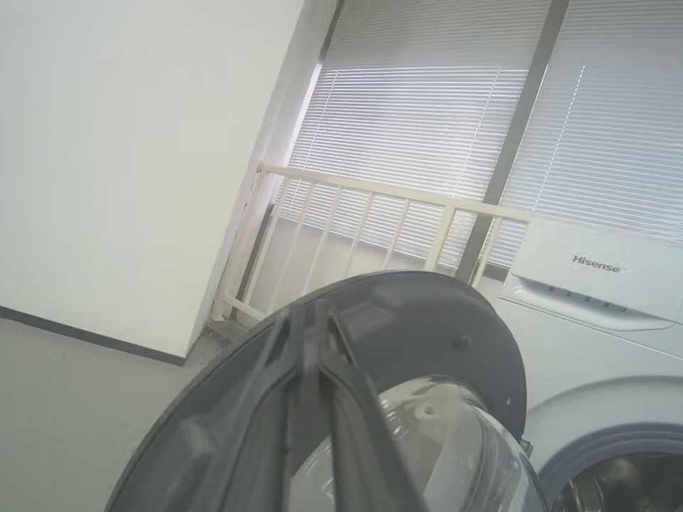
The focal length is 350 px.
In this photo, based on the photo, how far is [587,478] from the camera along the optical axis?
43.8cm

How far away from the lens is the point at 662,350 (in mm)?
421

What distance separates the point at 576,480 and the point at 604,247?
31.3 cm

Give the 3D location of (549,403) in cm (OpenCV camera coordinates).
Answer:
(29.0, 20.5, 48.0)

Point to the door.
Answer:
(432, 321)

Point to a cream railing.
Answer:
(374, 189)

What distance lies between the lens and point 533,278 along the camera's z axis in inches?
20.01

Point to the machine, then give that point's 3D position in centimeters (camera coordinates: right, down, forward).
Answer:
[597,335], at (33.3, 10.3, 45.5)

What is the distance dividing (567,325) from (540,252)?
10.8 centimetres

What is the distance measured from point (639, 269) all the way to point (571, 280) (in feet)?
0.253

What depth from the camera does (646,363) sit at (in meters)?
0.425

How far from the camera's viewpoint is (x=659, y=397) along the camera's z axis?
42.2cm

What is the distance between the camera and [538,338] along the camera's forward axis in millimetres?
487

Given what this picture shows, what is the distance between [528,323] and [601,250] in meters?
0.135

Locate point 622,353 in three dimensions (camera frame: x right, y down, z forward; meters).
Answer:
(0.355, 0.124, 0.439)

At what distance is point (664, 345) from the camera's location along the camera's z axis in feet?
1.382

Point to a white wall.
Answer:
[42,143]

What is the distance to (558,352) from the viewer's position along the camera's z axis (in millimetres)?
472
